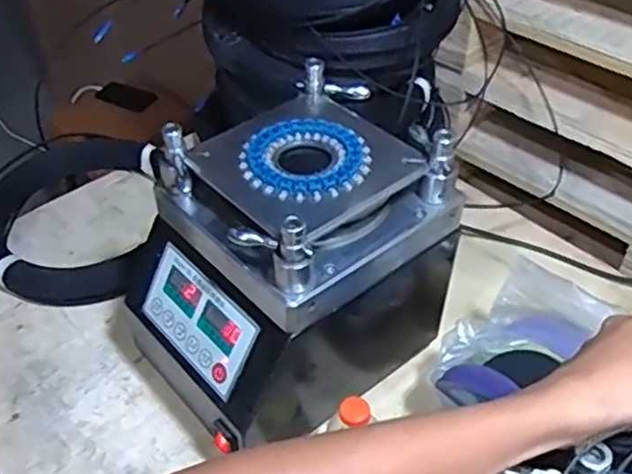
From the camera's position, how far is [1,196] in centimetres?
100.7

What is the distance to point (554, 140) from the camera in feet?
3.813

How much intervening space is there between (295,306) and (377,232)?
114mm

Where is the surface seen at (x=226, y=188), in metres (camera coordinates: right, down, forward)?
(-0.084, -0.044, 0.638)

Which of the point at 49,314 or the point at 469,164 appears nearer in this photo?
the point at 49,314

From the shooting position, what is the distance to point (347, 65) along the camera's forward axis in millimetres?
882

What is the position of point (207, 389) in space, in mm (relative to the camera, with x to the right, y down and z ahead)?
(-105, 148, 653)

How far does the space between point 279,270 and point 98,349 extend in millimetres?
368

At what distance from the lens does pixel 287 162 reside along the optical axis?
0.673 m

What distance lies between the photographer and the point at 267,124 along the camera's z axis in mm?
700

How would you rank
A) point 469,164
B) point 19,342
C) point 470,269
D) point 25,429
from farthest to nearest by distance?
point 469,164, point 470,269, point 19,342, point 25,429

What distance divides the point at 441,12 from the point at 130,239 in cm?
52.0

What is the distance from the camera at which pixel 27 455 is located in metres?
0.711

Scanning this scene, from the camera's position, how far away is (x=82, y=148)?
3.454 ft

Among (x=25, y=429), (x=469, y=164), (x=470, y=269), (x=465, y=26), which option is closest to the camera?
(x=25, y=429)

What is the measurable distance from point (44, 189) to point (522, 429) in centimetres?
88.4

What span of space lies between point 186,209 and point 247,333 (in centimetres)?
14.2

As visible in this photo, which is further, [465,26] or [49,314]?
[465,26]

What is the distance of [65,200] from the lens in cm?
104.4

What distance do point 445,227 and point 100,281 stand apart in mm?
448

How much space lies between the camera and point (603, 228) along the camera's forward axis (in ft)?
3.479

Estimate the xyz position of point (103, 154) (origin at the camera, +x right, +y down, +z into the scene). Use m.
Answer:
(-0.331, -0.129, 1.057)

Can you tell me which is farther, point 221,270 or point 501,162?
point 501,162
